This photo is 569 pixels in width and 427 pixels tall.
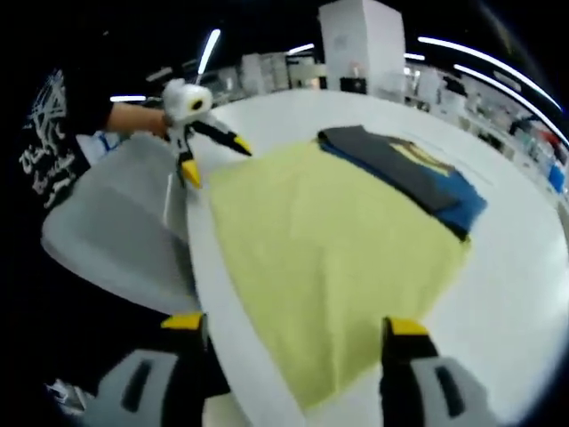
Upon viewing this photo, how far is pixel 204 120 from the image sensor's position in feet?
0.899

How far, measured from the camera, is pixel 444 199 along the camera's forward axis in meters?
0.184

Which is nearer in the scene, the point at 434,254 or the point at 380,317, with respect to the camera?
the point at 380,317

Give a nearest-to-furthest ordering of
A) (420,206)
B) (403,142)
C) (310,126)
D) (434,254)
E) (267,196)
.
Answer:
(434,254) < (420,206) < (267,196) < (403,142) < (310,126)

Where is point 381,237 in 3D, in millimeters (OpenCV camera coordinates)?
(91, 9, 171)

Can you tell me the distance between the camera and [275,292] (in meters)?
0.156

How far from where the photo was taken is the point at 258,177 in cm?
28.2

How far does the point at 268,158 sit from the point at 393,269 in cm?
26.8

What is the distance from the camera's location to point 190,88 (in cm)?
19.9

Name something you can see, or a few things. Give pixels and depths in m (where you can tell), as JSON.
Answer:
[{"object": "chair", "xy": [116, 222]}, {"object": "cloth", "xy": [330, 240], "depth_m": 0.181}, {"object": "garment", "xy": [409, 173], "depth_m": 0.223}]

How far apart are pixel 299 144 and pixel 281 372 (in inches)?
13.87

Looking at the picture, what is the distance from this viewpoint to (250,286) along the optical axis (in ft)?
0.541

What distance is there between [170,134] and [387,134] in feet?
1.371

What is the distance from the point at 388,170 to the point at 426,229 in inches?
4.34

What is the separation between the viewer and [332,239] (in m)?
0.181

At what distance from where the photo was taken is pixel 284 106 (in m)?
0.612

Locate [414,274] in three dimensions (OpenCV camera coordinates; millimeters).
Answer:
(112, 41, 139)

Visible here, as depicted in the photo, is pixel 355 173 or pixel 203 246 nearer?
pixel 203 246
